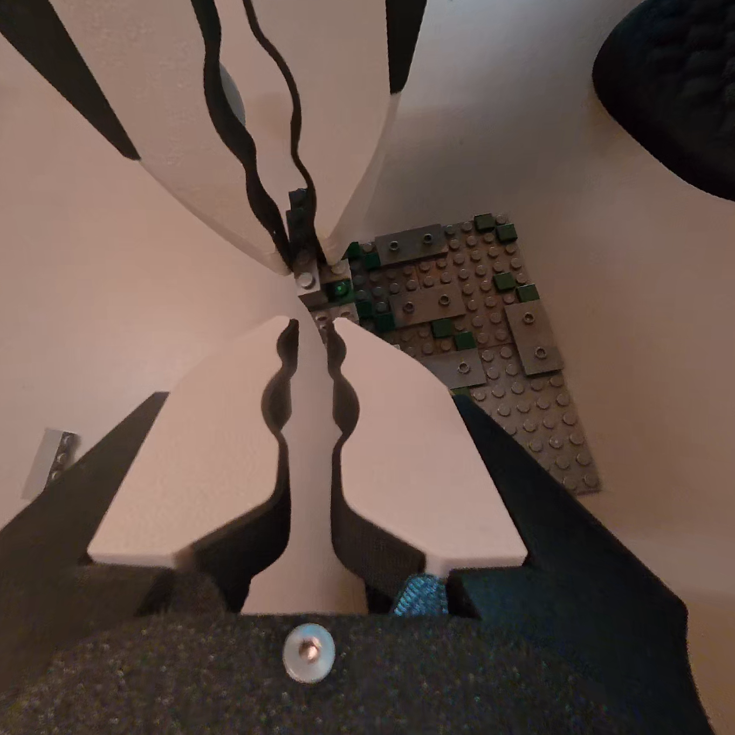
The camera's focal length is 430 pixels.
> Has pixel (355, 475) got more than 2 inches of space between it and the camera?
yes
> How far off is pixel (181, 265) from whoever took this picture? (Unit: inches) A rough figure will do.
9 inches
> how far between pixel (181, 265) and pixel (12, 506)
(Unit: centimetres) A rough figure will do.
14 centimetres
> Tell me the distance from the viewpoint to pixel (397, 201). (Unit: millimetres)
225 millimetres
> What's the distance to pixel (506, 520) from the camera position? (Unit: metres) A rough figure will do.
0.07 metres
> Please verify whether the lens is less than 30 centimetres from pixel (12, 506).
yes
